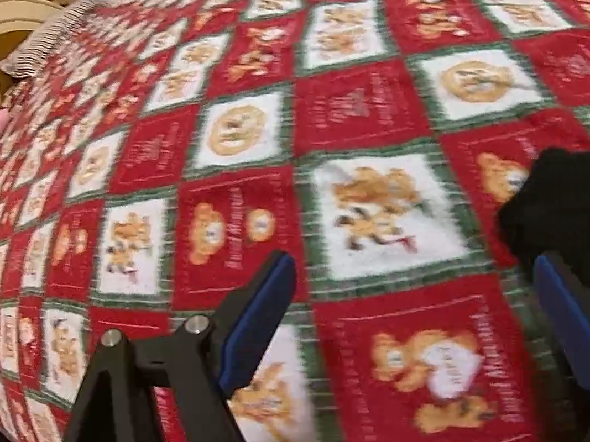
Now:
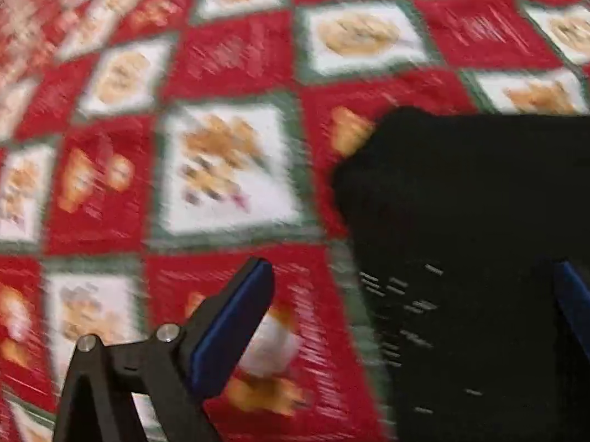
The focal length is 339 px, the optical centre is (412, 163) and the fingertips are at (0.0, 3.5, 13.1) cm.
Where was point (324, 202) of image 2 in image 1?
[490, 237]
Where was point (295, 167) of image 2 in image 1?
[454, 207]
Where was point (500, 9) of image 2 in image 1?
[586, 43]
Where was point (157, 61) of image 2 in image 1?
[273, 112]
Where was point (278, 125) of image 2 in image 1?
[428, 170]
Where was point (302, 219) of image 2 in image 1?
[471, 253]
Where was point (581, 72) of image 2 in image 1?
out of view
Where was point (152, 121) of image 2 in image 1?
[287, 172]
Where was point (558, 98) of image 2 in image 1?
out of view
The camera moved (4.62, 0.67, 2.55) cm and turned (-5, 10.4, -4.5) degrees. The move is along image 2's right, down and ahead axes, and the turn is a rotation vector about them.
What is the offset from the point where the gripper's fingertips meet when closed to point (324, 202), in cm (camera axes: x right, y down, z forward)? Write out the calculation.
Match in image 1: (490, 237)
Lens distortion: small
Without the rotation = (490, 237) rotated by (5, -10.4, 4.5) degrees = (422, 208)
Parallax in x = 422 - 324 = 98 px
Pixels from centre = 422 - 412 = 10 px
Depth = (focal length * move right - pixels from centre * move ahead) / parallax = (339 * 4.62 - 10 * 2.55) / 98 = (1566.18 - 25.5) / 98 = 1540.68 / 98 = 15.7 cm
Right of the camera = (x - centre x) * depth / focal length = (324 - 412) * 15.7 / 339 = -4.1 cm
Down from the camera = (y - centre y) * depth / focal length = (202 - 163) * 15.7 / 339 = 1.8 cm
From the fingertips = (right, down, depth) - fingertips = (-4.1, 1.8, 15.7) - (0.0, 3.5, 13.1) = (-4.1, -1.7, 2.6) cm
Is that point where the fingertips would close? no
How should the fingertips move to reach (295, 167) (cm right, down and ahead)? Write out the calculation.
Match in image 1: (454, 207)
Lens distortion: small
Without the rotation = (454, 207) rotated by (5, -10.4, 4.5) degrees = (390, 178)
Parallax in x = 390 - 295 = 95 px
Pixels from centre = 390 - 412 = -22 px
Depth = (focal length * move right - pixels from centre * move ahead) / parallax = (339 * 4.62 - (-22) * 2.55) / 95 = (1566.18 - (-56.1)) / 95 = 1622.28 / 95 = 17.1 cm
Right of the camera: about -6.2 cm
Down from the camera: about 0.2 cm
From the fingertips = (right, down, depth) - fingertips = (-6.2, 0.2, 17.1) - (0.0, 3.5, 13.1) = (-6.2, -3.3, 4.0) cm
Is that point where the fingertips would close? no
